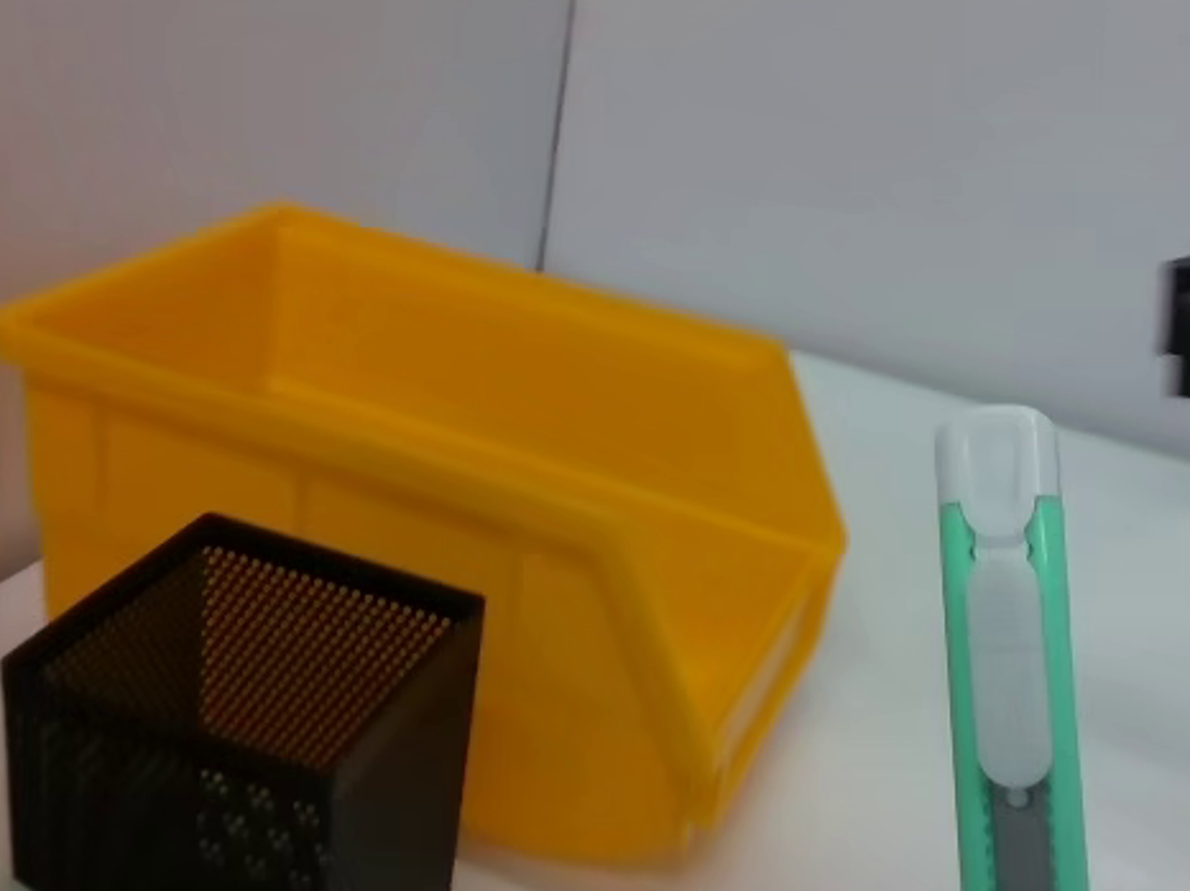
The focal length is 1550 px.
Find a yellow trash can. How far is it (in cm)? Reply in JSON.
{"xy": [435, 537], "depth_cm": 39.1}
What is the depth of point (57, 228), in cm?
50.2
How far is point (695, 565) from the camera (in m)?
0.506
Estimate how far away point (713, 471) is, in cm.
50.0
